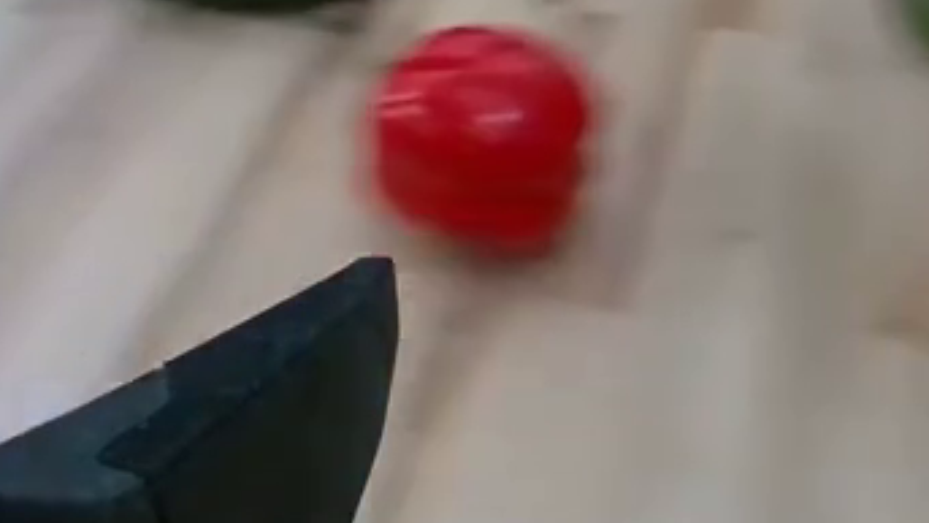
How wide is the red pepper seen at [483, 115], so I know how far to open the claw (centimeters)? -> 8 centimeters.
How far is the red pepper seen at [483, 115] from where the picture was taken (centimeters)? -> 30 centimeters.
